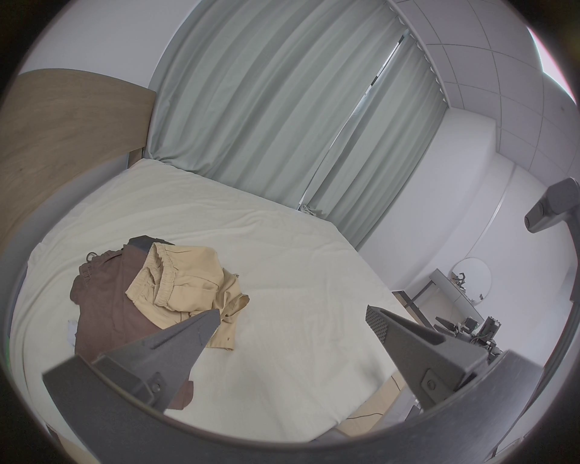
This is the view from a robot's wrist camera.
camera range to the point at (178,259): 0.4 metres
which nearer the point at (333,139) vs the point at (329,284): the point at (329,284)
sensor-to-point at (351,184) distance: 1.7 metres
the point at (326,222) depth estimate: 1.8 metres
